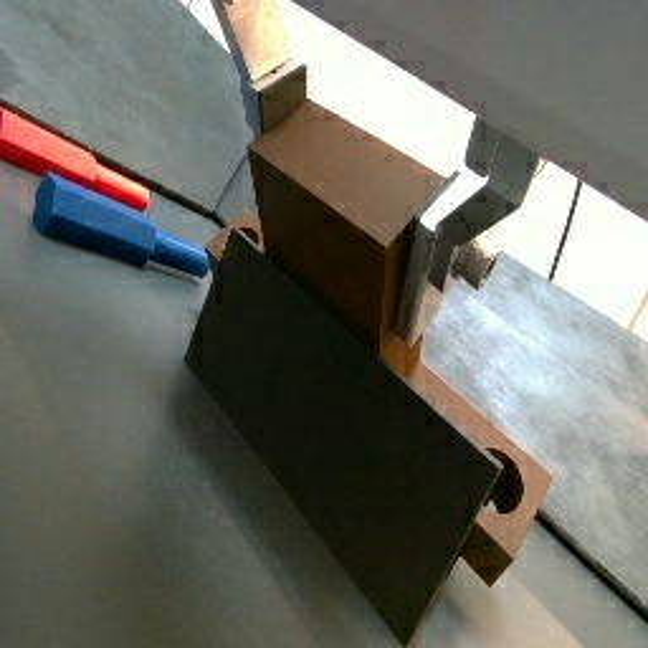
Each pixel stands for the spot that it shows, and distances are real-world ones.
The distance from point (388, 467) to point (132, 49) is 44.8 centimetres.
Relative to the camera, point (388, 467) sits at a depth of 12.2 centimetres.
In the real scene, point (297, 112) and point (618, 439) are separated by 34.2 centimetres, point to point.
Point (72, 340) has a depth from the camera of 13.7 centimetres.
The scene depth at point (596, 449) is 32.1 centimetres.
Measured in 3D, the distance from point (596, 449) to point (72, 340) is 37.1 centimetres.
Point (618, 439) appears at a camera distance of 32.4 centimetres.
